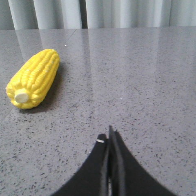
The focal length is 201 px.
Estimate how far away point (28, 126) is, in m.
0.245
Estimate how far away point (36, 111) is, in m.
0.272
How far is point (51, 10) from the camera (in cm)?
70.0
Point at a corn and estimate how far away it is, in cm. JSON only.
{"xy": [33, 79], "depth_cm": 25.7}
